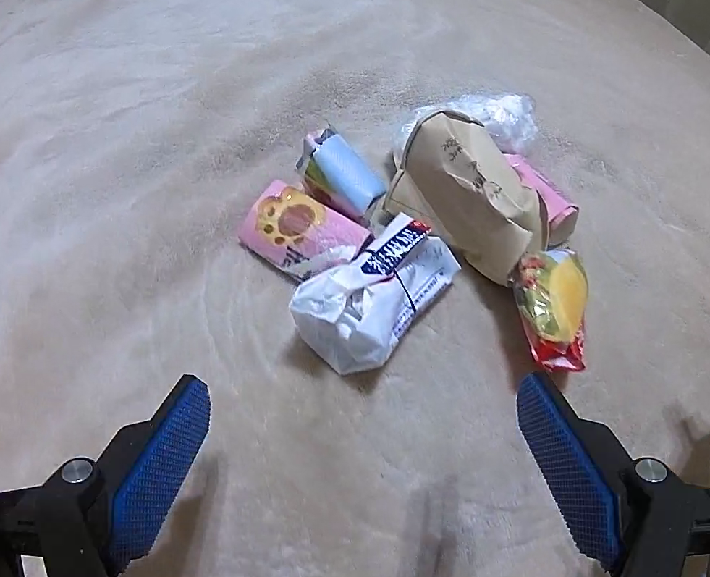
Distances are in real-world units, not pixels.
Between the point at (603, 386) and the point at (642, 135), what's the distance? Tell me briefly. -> My estimate is 11.0 inches.
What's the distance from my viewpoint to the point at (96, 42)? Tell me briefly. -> Maybe 13.0 inches.
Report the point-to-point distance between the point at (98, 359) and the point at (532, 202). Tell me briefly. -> My estimate is 8.4 inches.
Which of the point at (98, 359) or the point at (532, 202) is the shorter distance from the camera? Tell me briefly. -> the point at (98, 359)
